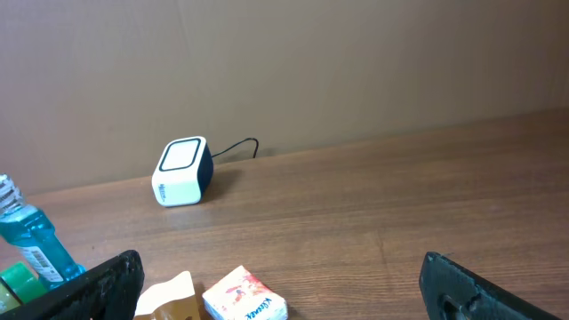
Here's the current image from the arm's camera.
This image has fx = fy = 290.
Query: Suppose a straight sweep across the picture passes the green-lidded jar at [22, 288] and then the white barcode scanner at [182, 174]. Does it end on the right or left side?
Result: Right.
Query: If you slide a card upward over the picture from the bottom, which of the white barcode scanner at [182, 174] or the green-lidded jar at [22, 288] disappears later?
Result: The white barcode scanner.
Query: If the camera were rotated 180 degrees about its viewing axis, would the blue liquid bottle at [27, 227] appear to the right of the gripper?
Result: Yes.
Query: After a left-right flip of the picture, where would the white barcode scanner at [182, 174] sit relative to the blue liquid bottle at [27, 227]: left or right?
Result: Left.
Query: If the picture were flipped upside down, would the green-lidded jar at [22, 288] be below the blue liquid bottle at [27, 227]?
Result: No.
